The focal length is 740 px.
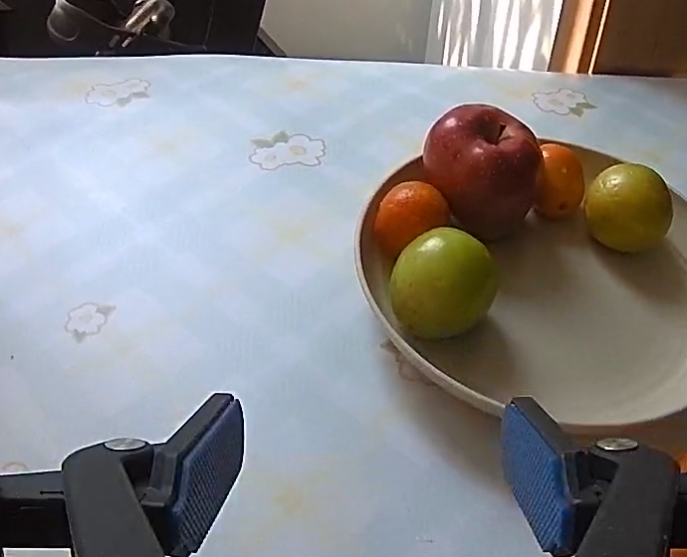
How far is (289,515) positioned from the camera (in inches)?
10.80

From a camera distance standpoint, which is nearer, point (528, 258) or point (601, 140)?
point (528, 258)

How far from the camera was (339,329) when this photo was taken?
34.2 centimetres

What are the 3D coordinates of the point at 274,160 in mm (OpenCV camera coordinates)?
(-40, -68, 428)

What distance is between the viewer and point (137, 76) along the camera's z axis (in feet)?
1.618

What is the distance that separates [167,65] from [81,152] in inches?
4.65

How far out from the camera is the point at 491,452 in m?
0.297

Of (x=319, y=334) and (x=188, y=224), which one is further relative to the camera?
(x=188, y=224)

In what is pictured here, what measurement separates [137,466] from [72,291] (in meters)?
0.266

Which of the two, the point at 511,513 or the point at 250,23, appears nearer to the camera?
the point at 511,513

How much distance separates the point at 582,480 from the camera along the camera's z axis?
104 mm

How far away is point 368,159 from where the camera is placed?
1.427 ft

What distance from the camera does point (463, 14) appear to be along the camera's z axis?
3.141 feet

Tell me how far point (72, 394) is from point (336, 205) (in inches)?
6.87

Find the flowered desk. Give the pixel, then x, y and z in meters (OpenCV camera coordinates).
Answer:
(85, 240), at (-0.136, -0.019, 0.374)

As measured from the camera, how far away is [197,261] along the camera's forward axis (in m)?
0.367

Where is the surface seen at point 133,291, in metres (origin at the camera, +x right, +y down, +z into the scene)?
(-0.101, 0.007, 0.351)
